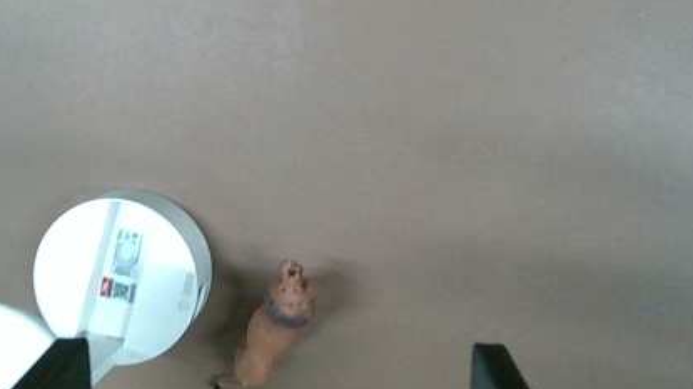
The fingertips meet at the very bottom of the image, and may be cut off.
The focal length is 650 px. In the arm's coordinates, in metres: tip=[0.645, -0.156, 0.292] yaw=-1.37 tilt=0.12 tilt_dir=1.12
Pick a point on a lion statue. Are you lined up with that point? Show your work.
Lion statue: at (273, 328)
Going straight down, the gripper lands at: (347, 215)
Gap right in the picture ≈ -0.044 m
Gap up in the picture ≈ -0.062 m
Picture right, in the arm's axes = (cos(yaw), sin(yaw)) = (cos(-1.37), sin(-1.37)) = (0.199, -0.980)
Picture up, in the arm's axes = (-sin(yaw), cos(yaw)) = (0.980, 0.199)
Move = gap right × picture right + gap up × picture up = -0.044 × (0.199, -0.980) + (-0.062) × (0.980, 0.199) = (-0.070, 0.031) m
New position = tip + move = (0.645, -0.156) + (-0.070, 0.031) = (0.575, -0.125) m
Length of the move = √((-0.070)² + 0.031²) = 0.077 m
Lined up (within 0.02 m)? 0.077 ≥ 0.02, so no
